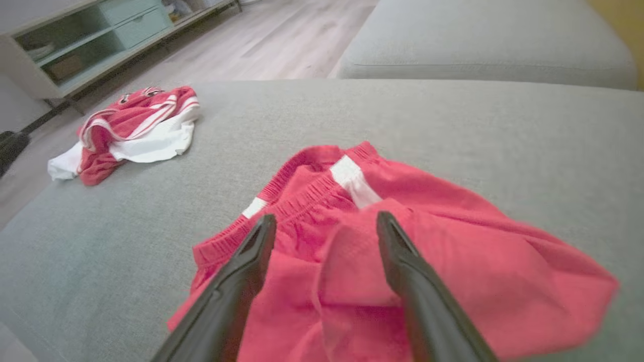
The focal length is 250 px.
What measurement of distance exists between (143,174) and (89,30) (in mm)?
2232

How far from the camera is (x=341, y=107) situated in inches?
13.06

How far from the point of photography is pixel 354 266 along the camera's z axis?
127mm

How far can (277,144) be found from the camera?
0.30m

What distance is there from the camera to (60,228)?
301mm

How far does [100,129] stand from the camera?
0.34m

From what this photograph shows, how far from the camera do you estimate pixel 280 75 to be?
1.38 meters

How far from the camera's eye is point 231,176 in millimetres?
281

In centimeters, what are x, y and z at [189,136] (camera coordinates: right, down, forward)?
(-18.4, -9.2, 34.0)

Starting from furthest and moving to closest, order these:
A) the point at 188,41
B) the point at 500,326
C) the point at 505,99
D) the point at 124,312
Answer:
the point at 188,41 > the point at 505,99 > the point at 124,312 > the point at 500,326

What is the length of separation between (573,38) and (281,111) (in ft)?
1.81

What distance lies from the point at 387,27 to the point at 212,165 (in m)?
0.53

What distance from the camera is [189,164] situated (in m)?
0.31

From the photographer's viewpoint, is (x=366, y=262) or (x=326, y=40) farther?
(x=326, y=40)

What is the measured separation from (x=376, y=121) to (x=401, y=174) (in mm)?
137

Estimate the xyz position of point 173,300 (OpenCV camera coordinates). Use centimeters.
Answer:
(-12.9, 8.5, 21.2)

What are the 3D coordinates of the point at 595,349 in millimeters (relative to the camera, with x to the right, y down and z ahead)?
(161, 87, 136)

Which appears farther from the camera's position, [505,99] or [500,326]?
[505,99]

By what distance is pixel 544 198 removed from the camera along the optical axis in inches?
7.65

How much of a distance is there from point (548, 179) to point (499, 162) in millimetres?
39

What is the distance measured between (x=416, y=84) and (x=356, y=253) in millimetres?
315

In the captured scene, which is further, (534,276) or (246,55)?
(246,55)

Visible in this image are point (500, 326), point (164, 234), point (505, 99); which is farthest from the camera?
point (505, 99)
